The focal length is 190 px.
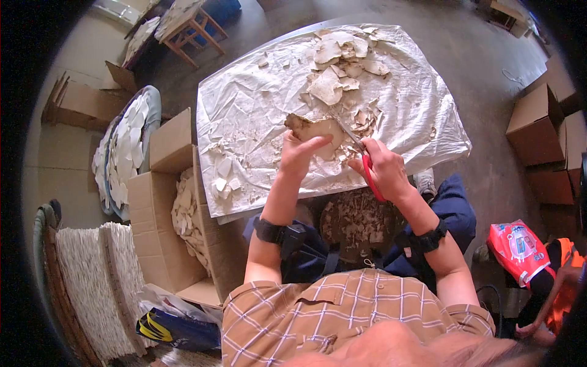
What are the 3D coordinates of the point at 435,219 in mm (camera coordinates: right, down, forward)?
(232, 45, 281)

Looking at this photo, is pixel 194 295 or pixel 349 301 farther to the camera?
pixel 194 295

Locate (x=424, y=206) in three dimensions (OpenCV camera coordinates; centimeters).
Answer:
(20.8, 2.1, 28.5)

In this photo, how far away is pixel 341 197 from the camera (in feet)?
2.469

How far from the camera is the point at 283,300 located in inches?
10.84

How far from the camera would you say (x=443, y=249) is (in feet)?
0.855

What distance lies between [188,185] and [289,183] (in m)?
0.685

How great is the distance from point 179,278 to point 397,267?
0.992 metres

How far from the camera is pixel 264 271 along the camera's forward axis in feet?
1.108

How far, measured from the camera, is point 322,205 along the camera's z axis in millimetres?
766

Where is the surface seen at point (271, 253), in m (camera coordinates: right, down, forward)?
(-0.068, 0.112, 0.344)

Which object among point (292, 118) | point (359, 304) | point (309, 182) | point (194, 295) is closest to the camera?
point (359, 304)

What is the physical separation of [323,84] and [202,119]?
18.25 inches

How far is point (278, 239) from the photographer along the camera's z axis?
34.2 cm

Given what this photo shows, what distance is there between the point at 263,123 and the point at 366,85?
1.079 feet

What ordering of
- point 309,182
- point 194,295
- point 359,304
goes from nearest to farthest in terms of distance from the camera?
1. point 359,304
2. point 309,182
3. point 194,295

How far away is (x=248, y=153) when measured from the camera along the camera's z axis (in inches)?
21.23

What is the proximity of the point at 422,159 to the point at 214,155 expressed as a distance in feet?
2.094

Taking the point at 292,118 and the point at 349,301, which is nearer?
the point at 349,301

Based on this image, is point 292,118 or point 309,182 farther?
point 309,182

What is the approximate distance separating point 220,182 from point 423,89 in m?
0.696

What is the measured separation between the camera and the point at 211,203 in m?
0.570

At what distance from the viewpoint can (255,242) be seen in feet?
1.143
